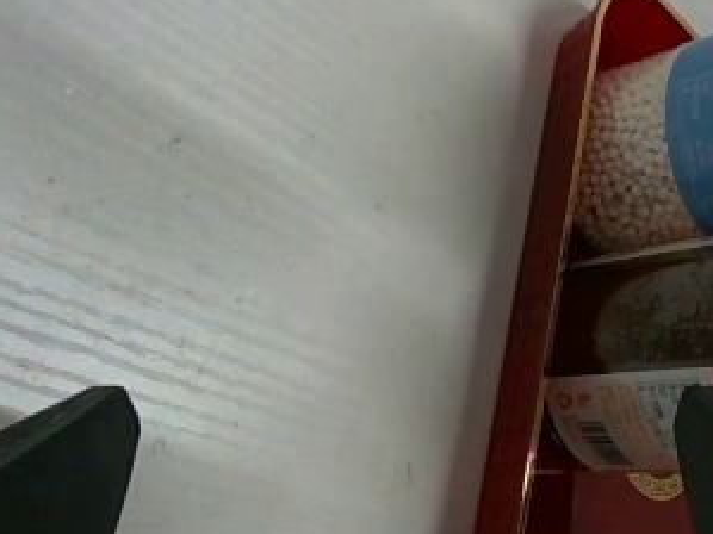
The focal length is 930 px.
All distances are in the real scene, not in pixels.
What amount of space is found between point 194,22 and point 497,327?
0.109 metres

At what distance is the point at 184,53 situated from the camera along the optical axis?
197mm

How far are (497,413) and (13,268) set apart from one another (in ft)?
0.413

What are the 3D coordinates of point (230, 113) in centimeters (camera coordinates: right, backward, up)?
(-2.6, -20.2, 3.2)

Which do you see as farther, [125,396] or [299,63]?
[299,63]

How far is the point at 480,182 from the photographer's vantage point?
0.252 meters

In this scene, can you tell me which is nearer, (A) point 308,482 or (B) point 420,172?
(A) point 308,482

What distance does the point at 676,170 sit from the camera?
0.237 metres

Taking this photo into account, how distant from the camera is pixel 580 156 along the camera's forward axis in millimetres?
247

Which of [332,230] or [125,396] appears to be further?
[332,230]

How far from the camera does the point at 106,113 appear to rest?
18.3 centimetres

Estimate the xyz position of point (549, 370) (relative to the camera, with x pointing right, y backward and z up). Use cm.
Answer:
(5.1, -24.2, -2.7)

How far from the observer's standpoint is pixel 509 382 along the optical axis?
0.785ft

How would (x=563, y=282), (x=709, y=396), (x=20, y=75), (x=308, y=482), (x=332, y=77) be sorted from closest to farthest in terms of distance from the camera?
(x=709, y=396), (x=20, y=75), (x=308, y=482), (x=332, y=77), (x=563, y=282)

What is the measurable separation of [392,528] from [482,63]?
12.9cm

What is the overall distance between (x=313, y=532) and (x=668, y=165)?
13.0cm

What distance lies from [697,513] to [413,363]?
0.327ft

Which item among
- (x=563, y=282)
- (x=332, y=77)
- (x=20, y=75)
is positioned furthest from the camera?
(x=563, y=282)

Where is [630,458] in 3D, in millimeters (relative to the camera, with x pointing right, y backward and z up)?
(71, -235, -50)

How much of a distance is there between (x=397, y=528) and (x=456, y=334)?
5.2 cm

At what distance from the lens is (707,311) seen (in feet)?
0.690

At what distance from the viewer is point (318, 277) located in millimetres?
211

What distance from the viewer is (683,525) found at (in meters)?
0.292
